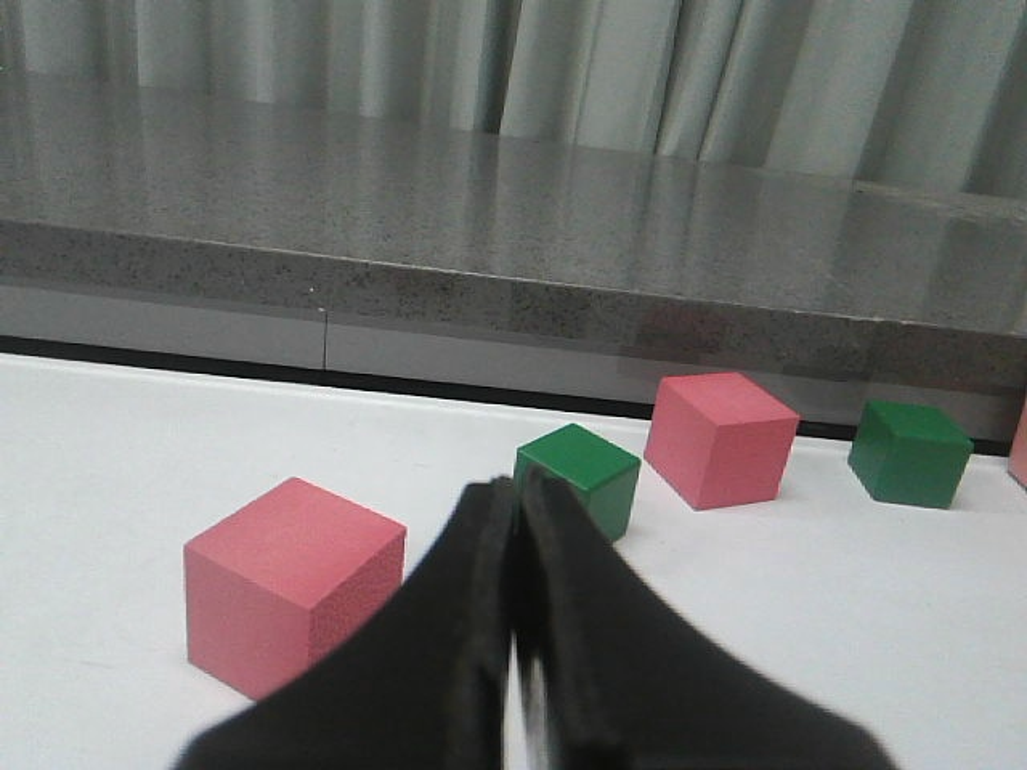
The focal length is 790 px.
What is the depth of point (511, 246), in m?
0.586
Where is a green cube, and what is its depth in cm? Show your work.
Location: (600, 472)
Endpoints: (526, 445), (632, 502)
Apparent span = √((632 - 526)² + (502 - 445)²) = 120 px
Real span ≈ 6.4 cm
Distance from the camera = focal length · real span / apparent span = 790 · 6.4 / 120 = 42.1 cm
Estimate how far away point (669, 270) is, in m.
0.579
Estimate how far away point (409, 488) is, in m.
0.457
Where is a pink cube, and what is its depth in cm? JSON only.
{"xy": [286, 576], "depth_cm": 29.2}
